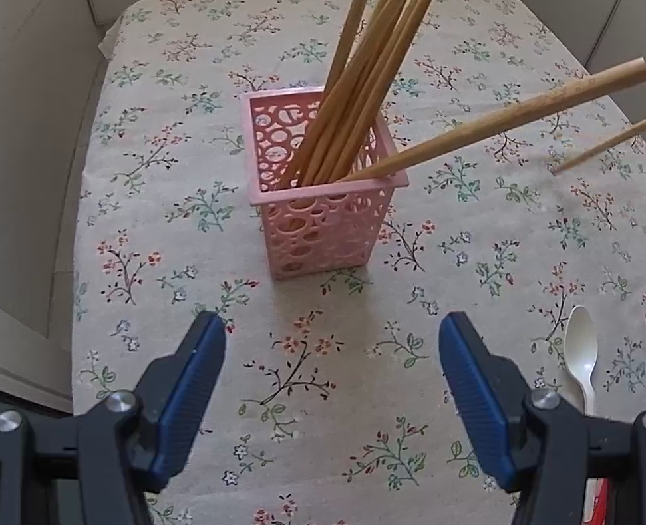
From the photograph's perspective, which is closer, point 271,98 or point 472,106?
point 271,98

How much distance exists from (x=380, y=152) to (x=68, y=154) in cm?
71.6

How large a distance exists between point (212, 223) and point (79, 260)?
0.353 feet

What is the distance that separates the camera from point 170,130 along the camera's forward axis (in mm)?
328

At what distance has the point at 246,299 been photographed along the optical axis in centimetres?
26.1

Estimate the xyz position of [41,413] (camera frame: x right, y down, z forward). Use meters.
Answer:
(-0.290, 0.166, 0.332)

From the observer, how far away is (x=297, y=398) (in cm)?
23.5

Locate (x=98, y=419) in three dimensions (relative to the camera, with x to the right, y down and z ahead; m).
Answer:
(-0.040, 0.030, 0.063)

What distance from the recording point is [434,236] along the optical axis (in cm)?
28.8

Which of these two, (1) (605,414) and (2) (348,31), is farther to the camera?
(1) (605,414)

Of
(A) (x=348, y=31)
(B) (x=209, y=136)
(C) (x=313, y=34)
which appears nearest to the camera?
(A) (x=348, y=31)

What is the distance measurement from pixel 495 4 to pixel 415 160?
47.3 cm

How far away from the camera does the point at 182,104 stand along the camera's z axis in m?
0.34

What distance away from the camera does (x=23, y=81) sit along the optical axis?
487 mm

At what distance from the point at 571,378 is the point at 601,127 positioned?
287 millimetres

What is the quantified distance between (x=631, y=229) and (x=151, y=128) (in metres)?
0.45

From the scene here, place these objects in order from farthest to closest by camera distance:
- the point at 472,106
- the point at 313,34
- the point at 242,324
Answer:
1. the point at 313,34
2. the point at 472,106
3. the point at 242,324

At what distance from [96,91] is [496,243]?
89.6 centimetres

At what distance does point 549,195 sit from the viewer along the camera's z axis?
1.020ft

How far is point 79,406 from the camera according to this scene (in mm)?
221

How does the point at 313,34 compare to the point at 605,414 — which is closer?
the point at 605,414

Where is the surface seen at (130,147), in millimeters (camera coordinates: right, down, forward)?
(-167, -96, 317)

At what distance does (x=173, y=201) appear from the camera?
28.9cm
